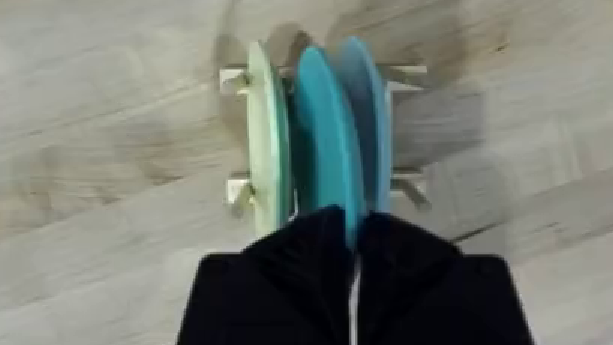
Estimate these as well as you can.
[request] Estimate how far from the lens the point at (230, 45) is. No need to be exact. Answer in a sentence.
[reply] It's 14 inches away.
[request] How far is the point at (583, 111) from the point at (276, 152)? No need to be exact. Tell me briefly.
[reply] roughly 9 inches
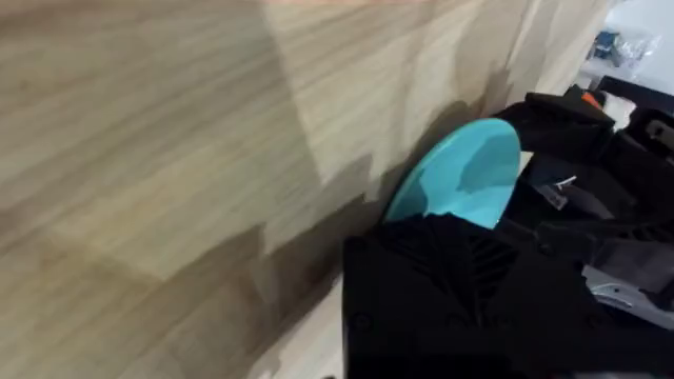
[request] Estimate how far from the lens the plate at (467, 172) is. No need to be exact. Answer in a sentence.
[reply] It's 8 inches away.
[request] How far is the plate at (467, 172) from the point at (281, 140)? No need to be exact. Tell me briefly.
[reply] roughly 6 inches
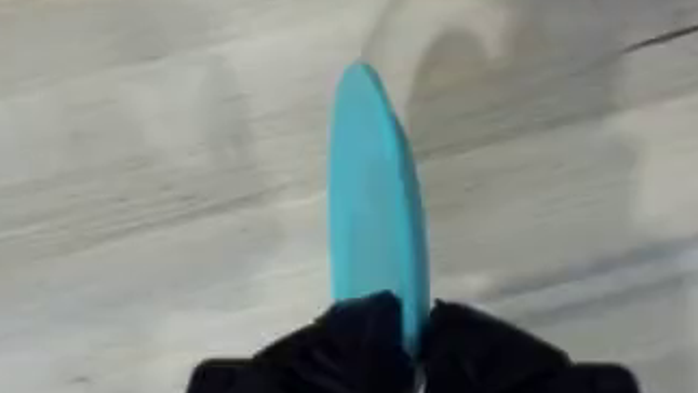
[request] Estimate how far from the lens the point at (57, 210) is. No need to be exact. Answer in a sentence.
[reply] It's 18 inches away.
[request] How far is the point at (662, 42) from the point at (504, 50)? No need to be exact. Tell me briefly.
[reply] roughly 3 inches
